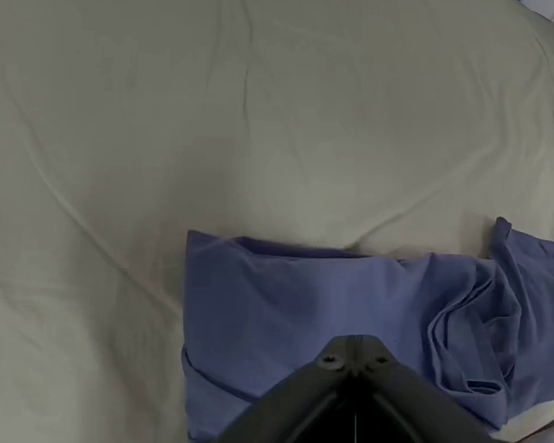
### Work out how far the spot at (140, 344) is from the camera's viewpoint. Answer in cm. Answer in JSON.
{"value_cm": 18.4}

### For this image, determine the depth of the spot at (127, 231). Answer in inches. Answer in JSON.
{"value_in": 8.2}

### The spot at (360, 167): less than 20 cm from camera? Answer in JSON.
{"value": false}

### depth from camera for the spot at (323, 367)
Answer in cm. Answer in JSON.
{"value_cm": 8.4}

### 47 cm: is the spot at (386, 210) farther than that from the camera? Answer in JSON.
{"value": false}

